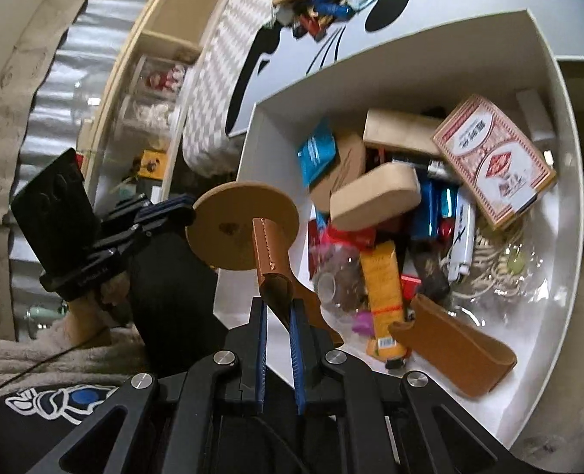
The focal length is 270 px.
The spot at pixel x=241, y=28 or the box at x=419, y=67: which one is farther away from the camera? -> the spot at pixel x=241, y=28
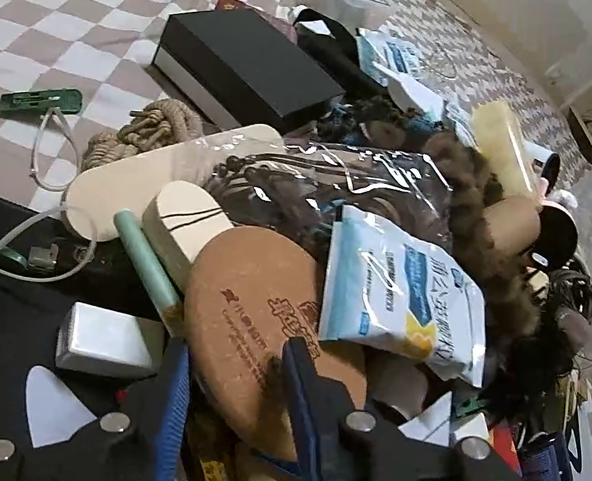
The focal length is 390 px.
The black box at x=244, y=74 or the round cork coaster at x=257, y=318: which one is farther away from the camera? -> the black box
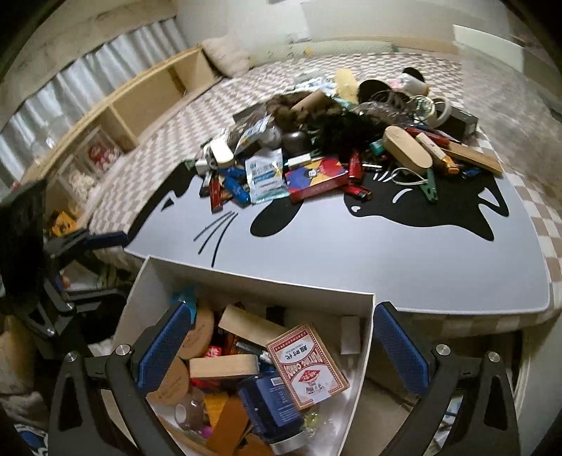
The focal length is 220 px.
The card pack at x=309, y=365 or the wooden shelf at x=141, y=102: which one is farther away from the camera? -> the wooden shelf
